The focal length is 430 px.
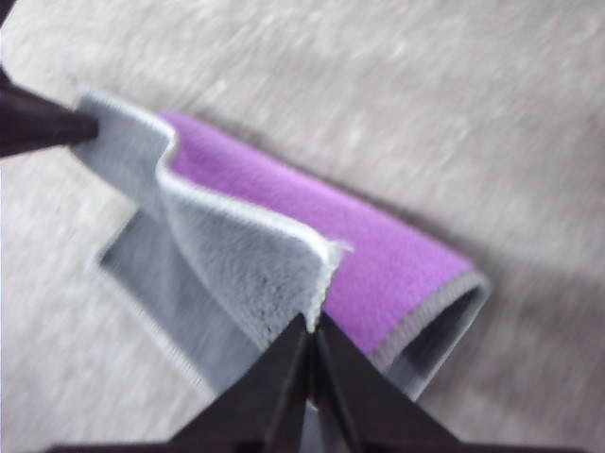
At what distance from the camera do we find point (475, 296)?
158 millimetres

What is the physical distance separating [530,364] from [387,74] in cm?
14.9

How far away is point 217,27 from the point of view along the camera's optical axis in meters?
0.324

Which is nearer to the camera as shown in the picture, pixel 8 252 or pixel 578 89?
pixel 578 89

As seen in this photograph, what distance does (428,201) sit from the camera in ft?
0.603

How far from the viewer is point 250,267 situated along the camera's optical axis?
6.62 inches

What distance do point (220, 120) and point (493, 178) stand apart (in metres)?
0.181

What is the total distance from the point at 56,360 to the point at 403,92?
0.925 feet

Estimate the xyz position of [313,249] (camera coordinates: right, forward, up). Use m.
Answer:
(0.001, 0.137, -0.008)

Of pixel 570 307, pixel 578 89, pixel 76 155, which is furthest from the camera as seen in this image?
pixel 76 155

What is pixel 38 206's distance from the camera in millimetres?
388

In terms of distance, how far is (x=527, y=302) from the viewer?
0.497 ft

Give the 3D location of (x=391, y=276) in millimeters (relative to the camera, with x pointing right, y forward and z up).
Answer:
(30, 160, -19)

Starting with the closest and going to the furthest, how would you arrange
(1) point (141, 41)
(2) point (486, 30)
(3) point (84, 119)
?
(2) point (486, 30) → (3) point (84, 119) → (1) point (141, 41)

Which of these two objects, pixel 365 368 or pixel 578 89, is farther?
pixel 578 89

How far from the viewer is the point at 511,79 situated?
0.182 metres

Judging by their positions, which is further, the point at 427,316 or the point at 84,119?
the point at 84,119

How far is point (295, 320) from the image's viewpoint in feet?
0.390

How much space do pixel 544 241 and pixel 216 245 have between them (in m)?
0.128

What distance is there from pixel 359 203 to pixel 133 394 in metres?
0.168

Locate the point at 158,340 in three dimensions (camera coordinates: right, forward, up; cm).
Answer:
(-8.7, 24.5, -6.6)

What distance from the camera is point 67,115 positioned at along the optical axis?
0.757 feet

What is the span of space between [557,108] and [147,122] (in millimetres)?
197
